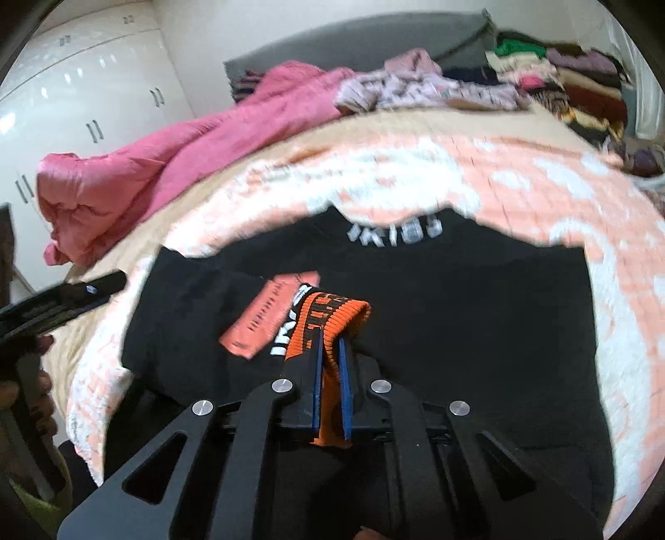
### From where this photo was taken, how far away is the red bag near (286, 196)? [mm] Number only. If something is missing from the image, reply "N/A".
N/A

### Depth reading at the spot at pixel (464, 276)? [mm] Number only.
181

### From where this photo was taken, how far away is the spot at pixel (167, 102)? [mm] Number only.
1741

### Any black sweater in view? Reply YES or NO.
YES

